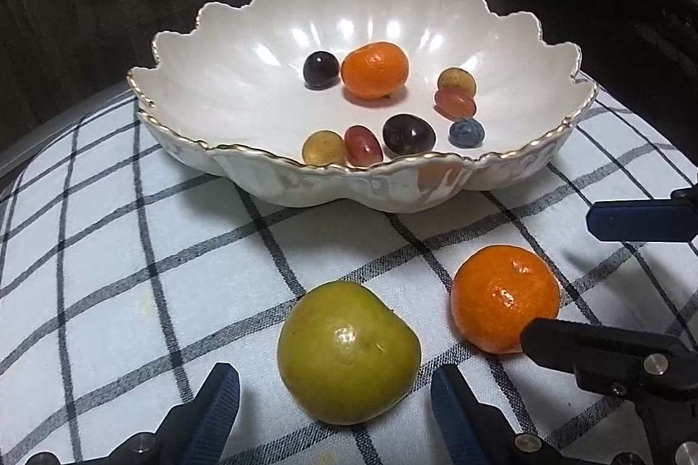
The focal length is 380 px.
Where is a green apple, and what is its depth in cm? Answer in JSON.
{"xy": [348, 359], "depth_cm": 10.7}
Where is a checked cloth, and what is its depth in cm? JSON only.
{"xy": [121, 270], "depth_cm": 17.6}
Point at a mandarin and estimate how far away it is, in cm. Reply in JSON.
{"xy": [504, 287], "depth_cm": 12.6}
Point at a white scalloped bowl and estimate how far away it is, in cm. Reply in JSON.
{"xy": [226, 103], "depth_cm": 23.6}
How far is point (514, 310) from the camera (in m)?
0.12
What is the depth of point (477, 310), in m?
0.13
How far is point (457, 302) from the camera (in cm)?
13.8
